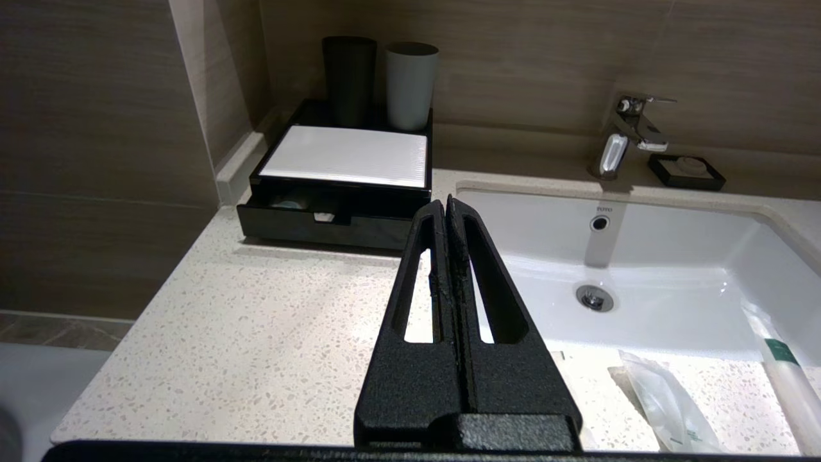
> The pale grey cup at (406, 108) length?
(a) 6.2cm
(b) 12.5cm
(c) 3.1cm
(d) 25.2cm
(b)
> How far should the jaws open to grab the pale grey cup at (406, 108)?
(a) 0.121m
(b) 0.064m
(b)
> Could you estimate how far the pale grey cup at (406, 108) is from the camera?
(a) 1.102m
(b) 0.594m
(b)
